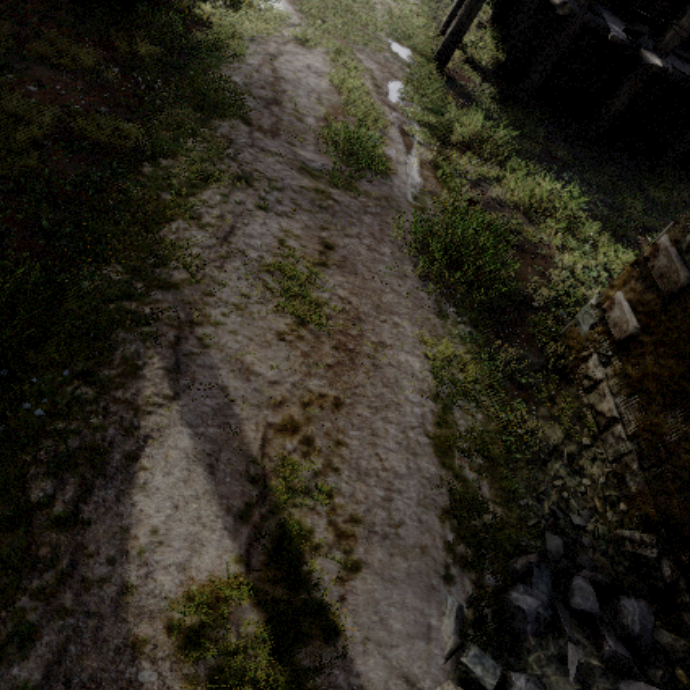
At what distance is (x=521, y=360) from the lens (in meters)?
6.89

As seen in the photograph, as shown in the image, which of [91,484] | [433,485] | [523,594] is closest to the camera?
[91,484]

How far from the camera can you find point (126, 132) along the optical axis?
276 inches

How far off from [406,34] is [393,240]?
9.10 meters

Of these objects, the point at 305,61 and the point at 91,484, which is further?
the point at 305,61

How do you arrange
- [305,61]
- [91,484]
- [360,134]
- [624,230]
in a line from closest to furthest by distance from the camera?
[91,484], [360,134], [305,61], [624,230]

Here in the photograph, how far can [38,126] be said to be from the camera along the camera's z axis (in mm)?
6647

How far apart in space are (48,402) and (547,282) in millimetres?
7112

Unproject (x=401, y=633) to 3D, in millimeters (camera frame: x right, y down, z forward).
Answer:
(445, 2179, 4098)

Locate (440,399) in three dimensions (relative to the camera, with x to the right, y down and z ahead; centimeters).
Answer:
(107, 59, 574)

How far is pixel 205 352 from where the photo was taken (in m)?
5.19

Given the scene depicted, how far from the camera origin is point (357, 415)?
5.26 meters

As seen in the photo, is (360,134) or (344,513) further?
(360,134)

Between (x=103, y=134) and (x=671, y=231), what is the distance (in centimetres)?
729

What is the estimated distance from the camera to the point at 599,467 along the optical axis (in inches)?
240

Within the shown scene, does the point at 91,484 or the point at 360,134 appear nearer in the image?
the point at 91,484

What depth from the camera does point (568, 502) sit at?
5619mm

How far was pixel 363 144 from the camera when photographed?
8252 mm

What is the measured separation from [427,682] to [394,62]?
12111 millimetres

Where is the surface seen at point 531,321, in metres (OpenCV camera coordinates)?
(2.74, -0.35, 7.40)

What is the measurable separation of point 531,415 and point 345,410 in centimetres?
251

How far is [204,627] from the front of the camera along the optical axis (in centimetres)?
379

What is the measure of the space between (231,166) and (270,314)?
106 inches
